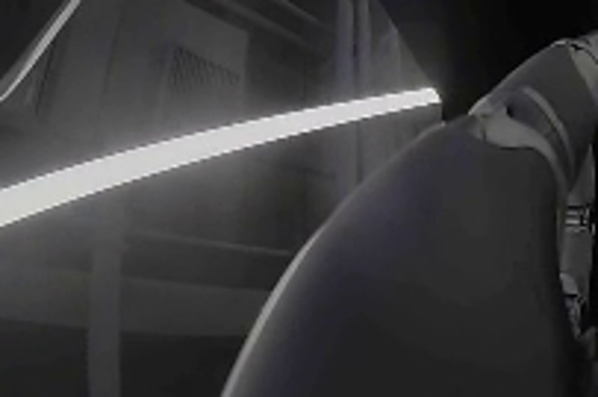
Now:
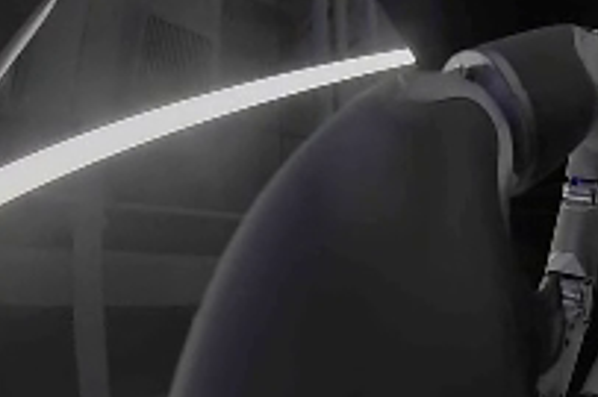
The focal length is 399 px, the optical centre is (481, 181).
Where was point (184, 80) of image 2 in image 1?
[209, 113]
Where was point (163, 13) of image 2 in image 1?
[190, 45]
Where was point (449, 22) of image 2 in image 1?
[475, 61]
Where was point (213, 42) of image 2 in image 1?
[239, 76]
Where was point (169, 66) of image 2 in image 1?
[194, 97]
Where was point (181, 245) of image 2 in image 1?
[200, 277]
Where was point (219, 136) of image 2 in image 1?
[242, 171]
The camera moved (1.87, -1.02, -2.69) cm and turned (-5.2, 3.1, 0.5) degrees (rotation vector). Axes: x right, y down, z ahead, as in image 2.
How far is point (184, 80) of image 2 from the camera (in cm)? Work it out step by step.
Match in image 1: (209, 113)
Lens distortion: too large to triangulate
Depth by eye ≈ 169.3 cm
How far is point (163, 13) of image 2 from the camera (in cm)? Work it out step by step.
Match in image 1: (190, 45)
Lens distortion: too large to triangulate
Depth by eye ≈ 161.3 cm
